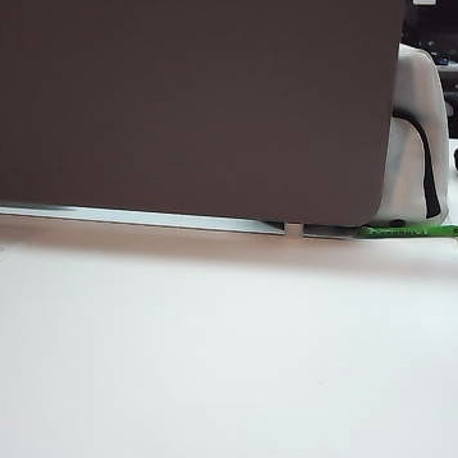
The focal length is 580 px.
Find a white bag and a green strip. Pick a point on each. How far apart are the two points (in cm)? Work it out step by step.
White bag: pixel (416, 173), depth ≈ 73.4 cm
Green strip: pixel (367, 230), depth ≈ 72.1 cm
Difference in the image plane ≈ 9.7 cm
Depth difference = 73.4 - 72.1 = 1.3 cm
Total distance = √(difference in the image plane² + depth difference²) = √(9.7² + 1.3²) = 9.8 cm
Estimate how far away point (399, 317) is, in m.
0.53
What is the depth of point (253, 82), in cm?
64.1
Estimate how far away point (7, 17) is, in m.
0.66
